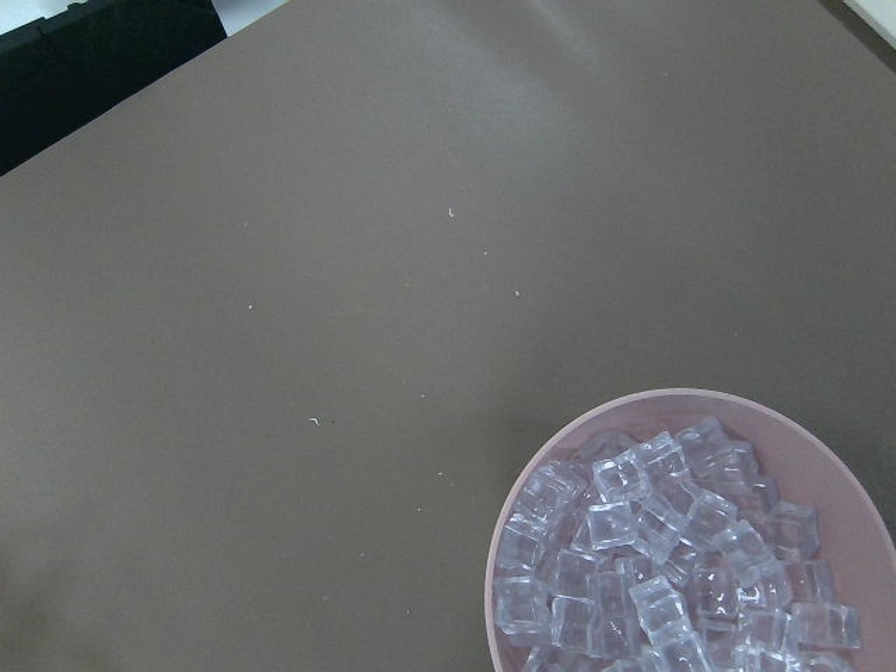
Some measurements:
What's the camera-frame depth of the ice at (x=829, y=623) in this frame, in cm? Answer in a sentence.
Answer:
Seen from the camera, the ice at (x=829, y=623) lies at a depth of 33 centimeters.
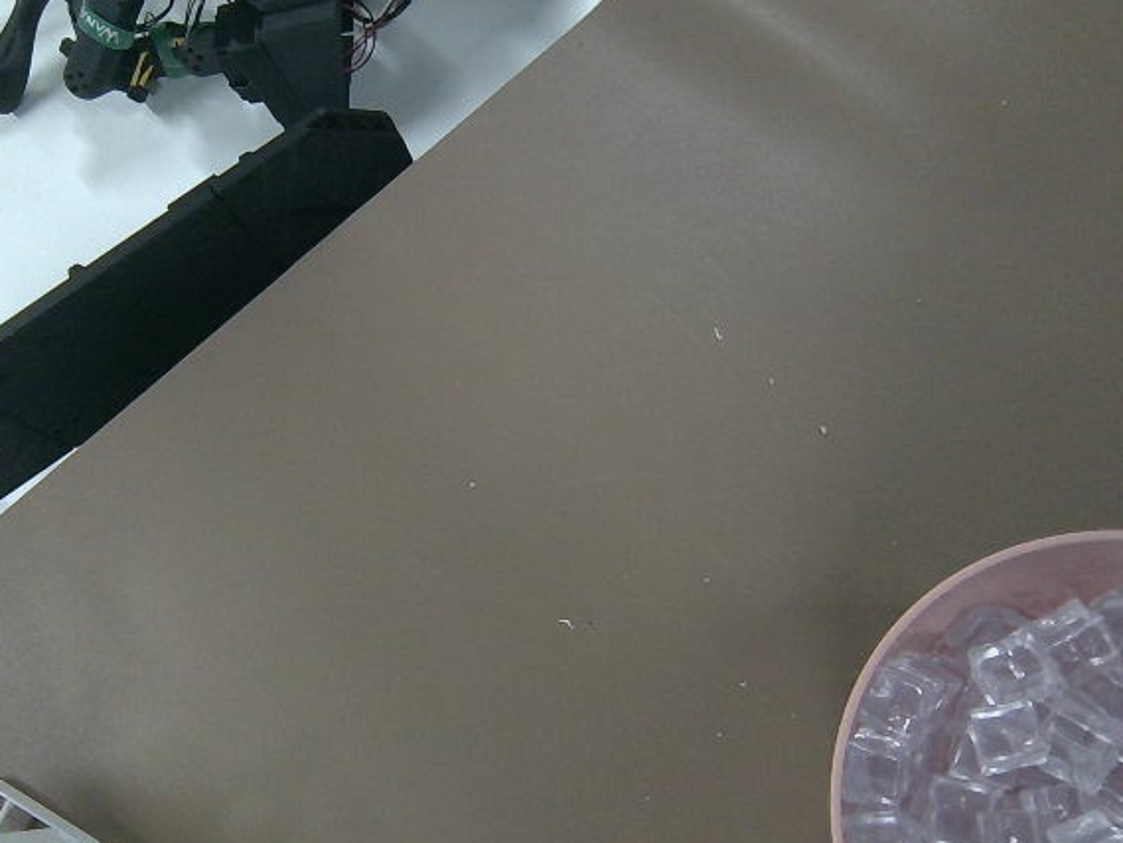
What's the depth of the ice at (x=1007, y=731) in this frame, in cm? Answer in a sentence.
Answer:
Seen from the camera, the ice at (x=1007, y=731) lies at a depth of 34 centimeters.
